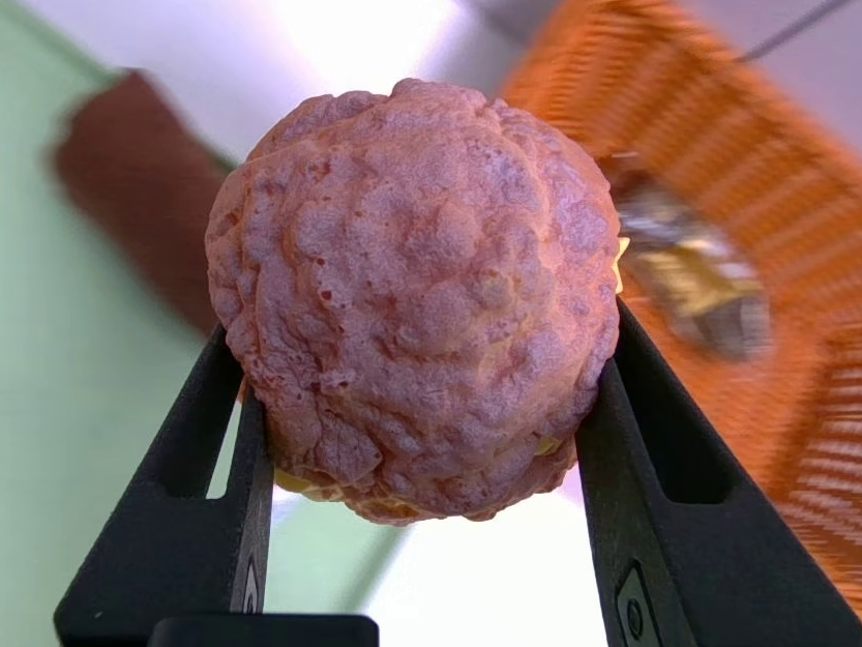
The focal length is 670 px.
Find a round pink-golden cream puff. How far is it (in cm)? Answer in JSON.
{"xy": [416, 294], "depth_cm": 8.2}
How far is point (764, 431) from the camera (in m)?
0.376
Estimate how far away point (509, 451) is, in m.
0.091
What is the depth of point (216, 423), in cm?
9.3
